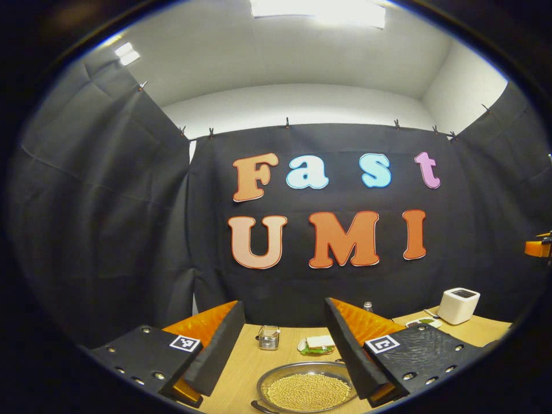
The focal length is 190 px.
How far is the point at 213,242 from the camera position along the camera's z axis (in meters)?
0.979

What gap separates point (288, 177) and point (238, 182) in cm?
29.2

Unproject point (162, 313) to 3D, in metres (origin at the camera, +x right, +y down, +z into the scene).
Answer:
(-0.555, 0.569, 0.606)

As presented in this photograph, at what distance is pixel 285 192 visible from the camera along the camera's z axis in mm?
971

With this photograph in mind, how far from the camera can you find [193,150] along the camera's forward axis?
1151mm

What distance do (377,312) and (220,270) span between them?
89.5cm

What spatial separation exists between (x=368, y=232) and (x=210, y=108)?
6.484ft

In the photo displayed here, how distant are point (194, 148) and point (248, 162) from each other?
44.6cm

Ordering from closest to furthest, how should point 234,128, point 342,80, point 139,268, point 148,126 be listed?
point 139,268
point 148,126
point 234,128
point 342,80

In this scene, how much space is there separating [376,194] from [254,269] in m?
0.785

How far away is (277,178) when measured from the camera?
0.999 metres

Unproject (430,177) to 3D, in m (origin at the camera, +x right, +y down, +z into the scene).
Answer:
(0.929, -0.210, 0.802)

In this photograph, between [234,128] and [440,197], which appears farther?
[234,128]

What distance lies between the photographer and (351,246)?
827 millimetres

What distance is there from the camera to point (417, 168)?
0.835 metres

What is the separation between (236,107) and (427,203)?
1872 mm

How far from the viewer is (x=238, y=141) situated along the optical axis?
3.692ft

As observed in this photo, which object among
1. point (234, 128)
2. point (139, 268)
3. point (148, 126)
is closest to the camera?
point (139, 268)

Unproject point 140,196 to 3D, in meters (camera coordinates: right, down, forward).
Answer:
(-0.629, -0.061, 0.679)

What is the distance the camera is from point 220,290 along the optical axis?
90.9 cm

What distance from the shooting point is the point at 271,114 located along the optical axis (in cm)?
147.9

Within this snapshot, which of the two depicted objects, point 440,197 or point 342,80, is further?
point 342,80

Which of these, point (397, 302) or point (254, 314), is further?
point (254, 314)
